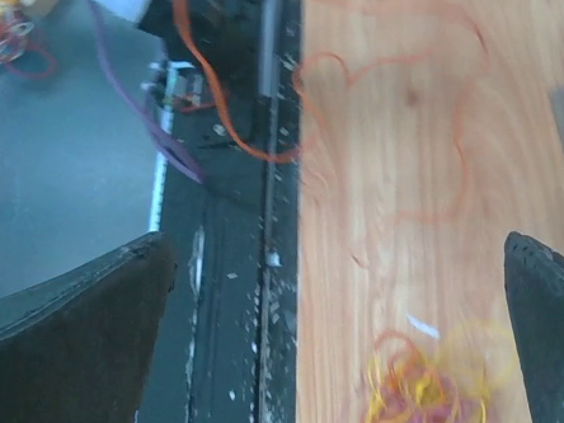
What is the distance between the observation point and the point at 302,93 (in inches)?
22.09

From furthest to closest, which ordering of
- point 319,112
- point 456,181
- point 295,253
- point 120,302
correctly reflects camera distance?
point 319,112 > point 295,253 > point 456,181 > point 120,302

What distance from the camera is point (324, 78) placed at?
55.5 centimetres

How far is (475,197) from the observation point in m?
0.45

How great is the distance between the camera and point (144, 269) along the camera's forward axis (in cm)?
13.7

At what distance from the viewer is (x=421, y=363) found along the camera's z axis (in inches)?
16.85

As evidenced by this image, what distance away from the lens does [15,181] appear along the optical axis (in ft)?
2.30

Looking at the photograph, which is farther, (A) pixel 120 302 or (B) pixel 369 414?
(B) pixel 369 414

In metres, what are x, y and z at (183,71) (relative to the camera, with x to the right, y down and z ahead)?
(-0.111, -0.161, 0.637)

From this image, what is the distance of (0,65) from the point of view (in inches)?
31.30

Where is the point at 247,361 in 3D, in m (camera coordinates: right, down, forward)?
(-0.029, 0.132, 0.496)

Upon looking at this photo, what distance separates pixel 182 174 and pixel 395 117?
9.16 inches

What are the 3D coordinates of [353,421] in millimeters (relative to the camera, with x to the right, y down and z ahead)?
(58, 167, 440)

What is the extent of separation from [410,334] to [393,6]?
0.33m

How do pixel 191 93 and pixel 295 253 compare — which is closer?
pixel 295 253

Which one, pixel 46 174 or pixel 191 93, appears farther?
pixel 46 174

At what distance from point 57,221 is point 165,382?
242 millimetres

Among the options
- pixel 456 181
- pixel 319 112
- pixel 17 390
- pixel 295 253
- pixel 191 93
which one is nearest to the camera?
pixel 17 390

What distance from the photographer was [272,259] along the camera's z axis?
0.52 metres

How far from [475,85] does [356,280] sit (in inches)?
8.17

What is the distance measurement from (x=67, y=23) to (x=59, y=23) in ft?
0.06

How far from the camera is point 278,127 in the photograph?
0.56 m

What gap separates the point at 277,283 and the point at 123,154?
25.1cm
